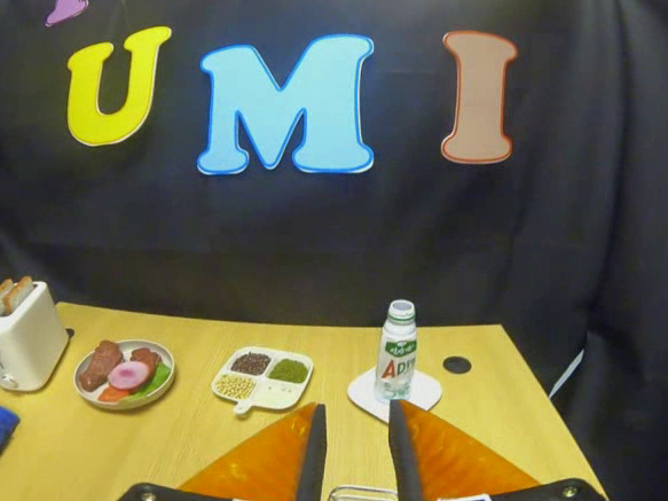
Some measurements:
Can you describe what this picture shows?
A gripper with orange fingers faces a wooden table holding a toaster, a plate of food, a divided tray and a bottle, with colourful letters on a dark curtain behind.
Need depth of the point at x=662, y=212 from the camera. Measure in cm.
Approximately 48.3cm
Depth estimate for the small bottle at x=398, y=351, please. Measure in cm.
Approximately 49.1cm
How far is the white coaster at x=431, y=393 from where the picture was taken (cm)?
Approximately 54.0cm
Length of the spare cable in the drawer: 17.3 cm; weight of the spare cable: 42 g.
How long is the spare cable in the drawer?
The spare cable is 17.3 cm long.
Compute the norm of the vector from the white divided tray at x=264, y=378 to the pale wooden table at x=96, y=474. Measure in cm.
Approximately 34.4cm
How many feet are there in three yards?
There are nine feet in three yards.
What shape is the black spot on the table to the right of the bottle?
Round, like a disc
